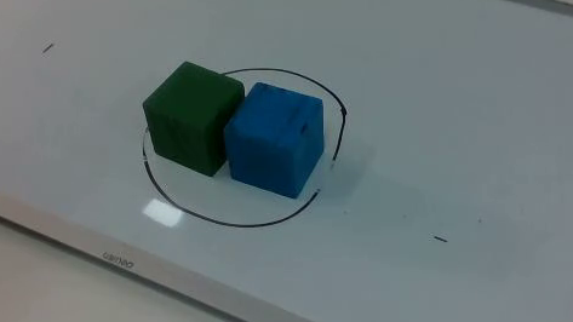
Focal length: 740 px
Give me the width of the green cube at [188, 111], please.
(a) 3.6 cm
(b) 2.3 cm
(c) 5.5 cm
-> c
how far between the green cube at [188, 111] and the blue cube at [274, 134]
(a) 6.1 cm
(b) 12.5 cm
-> a
